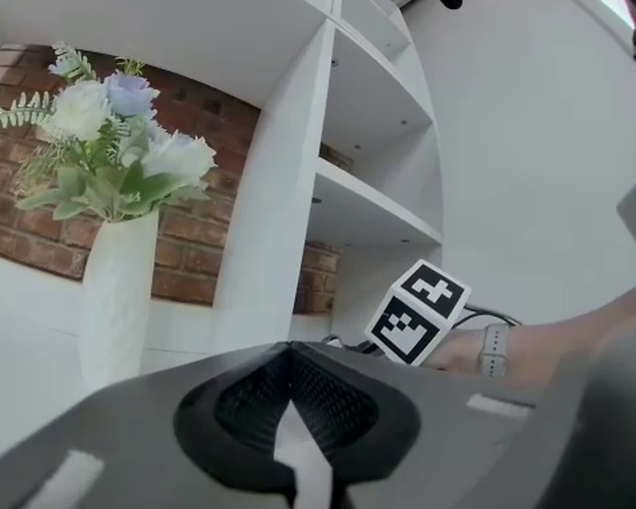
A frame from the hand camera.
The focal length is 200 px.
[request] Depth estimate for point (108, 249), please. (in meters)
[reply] The depth is 0.126 m.
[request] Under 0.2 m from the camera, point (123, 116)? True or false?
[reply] True.
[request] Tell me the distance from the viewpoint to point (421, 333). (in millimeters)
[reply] It's 169 mm away.
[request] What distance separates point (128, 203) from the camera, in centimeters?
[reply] It's roughly 12.4 cm from the lens.
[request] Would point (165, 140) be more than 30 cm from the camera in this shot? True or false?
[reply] False.
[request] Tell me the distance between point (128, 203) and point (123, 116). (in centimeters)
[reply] They're about 7.4 cm apart.
